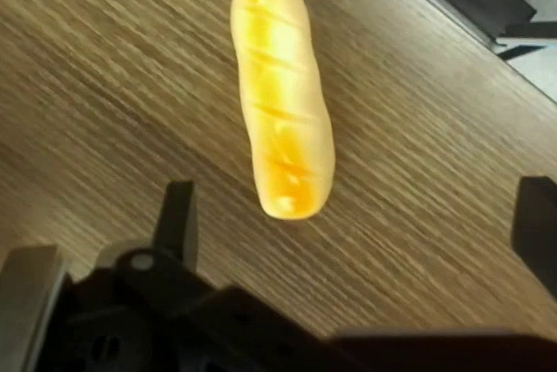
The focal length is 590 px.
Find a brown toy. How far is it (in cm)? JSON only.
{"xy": [285, 97], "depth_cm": 22.6}
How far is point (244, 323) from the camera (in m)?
0.092
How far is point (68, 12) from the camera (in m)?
0.245
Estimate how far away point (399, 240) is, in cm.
26.0
